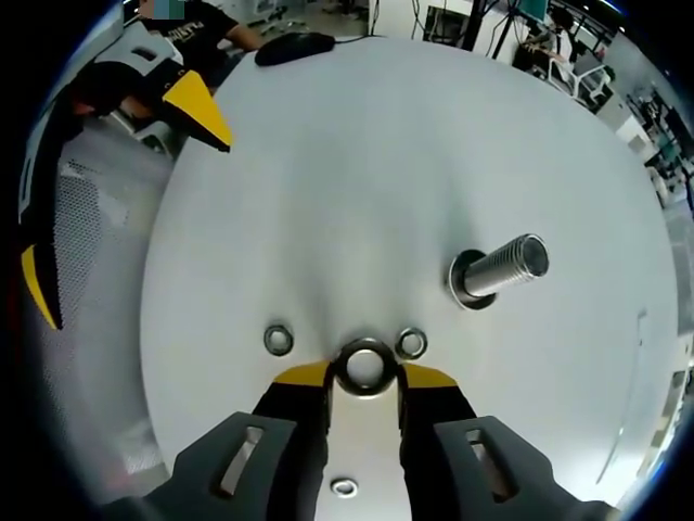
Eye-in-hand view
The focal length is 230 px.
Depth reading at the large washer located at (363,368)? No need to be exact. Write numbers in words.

Twelve centimetres

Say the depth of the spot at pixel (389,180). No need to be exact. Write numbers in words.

Fifteen centimetres

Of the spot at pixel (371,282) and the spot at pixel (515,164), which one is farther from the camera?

The spot at pixel (515,164)

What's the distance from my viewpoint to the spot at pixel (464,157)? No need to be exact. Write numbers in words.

Sixteen centimetres

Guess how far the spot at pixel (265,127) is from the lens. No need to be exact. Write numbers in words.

Seventeen centimetres

